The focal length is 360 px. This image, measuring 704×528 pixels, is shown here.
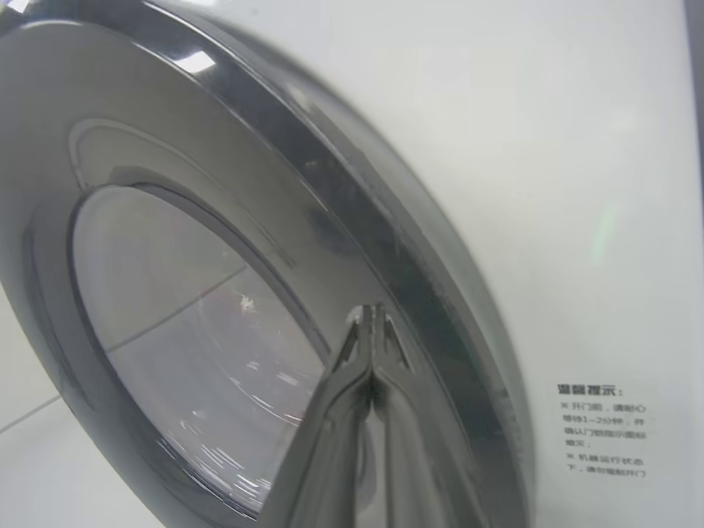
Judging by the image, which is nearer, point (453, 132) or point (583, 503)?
point (453, 132)

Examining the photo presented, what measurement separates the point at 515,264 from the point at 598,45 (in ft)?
0.23

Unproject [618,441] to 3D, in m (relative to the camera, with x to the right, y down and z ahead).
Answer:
(0.104, 0.070, 0.133)

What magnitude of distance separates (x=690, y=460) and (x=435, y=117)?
0.515ft

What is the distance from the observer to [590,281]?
118 mm

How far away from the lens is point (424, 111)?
124 millimetres

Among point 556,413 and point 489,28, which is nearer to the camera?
point 489,28

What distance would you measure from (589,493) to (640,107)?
6.10 inches

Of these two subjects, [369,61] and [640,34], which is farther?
[369,61]

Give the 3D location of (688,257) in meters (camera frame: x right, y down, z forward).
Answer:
(0.104, -0.002, 0.103)

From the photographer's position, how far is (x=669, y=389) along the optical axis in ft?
0.39

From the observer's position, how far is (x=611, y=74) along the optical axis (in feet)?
0.32

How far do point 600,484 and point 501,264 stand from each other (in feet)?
0.35

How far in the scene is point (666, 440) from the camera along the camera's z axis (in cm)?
12.3

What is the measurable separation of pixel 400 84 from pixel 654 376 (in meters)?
0.14

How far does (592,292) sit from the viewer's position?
0.12 m

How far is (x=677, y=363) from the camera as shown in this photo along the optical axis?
0.11 m

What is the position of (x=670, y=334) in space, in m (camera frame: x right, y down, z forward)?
(0.107, 0.024, 0.112)

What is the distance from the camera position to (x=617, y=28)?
0.301 feet

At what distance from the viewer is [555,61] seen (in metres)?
0.10
